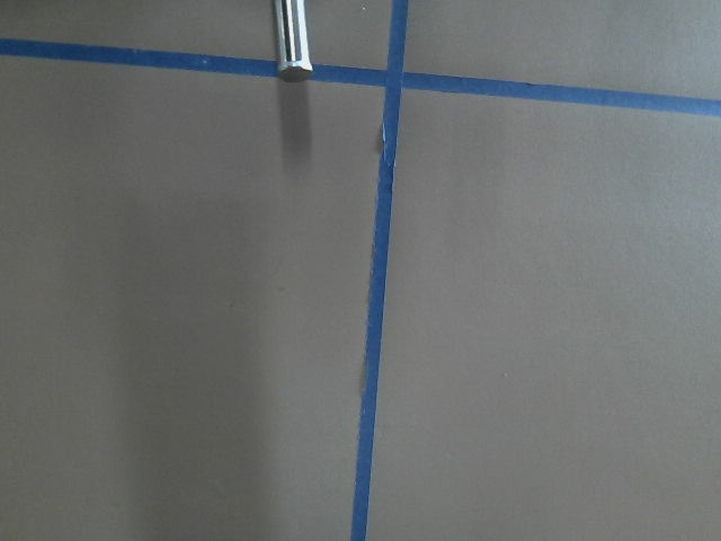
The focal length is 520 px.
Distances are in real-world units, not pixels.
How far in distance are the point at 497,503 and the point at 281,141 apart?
278mm

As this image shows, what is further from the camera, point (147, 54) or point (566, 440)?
point (566, 440)

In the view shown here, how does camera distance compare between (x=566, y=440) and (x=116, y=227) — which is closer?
(x=116, y=227)

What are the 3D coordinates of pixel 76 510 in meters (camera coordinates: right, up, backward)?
(-0.185, -0.156, -0.336)

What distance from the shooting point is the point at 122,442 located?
0.34 meters

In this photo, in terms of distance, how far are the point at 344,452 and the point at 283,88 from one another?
237 mm

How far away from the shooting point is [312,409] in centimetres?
34.0

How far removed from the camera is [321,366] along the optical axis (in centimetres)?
33.9

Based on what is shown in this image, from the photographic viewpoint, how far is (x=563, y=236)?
1.118 ft

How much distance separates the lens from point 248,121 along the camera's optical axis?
326 millimetres

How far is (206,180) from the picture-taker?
0.33m

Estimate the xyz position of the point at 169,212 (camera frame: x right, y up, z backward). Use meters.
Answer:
(-0.121, 0.035, -0.327)

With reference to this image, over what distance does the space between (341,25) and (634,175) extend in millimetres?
212

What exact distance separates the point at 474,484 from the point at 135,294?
0.833 ft

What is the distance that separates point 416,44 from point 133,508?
0.35m

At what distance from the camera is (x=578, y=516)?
1.161 feet

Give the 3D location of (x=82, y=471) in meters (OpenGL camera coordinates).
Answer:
(-0.180, -0.131, -0.335)

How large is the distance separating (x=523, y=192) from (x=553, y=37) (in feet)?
0.33

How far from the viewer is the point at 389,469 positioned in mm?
345

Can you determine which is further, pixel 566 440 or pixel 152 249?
pixel 566 440

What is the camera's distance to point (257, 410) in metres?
0.34
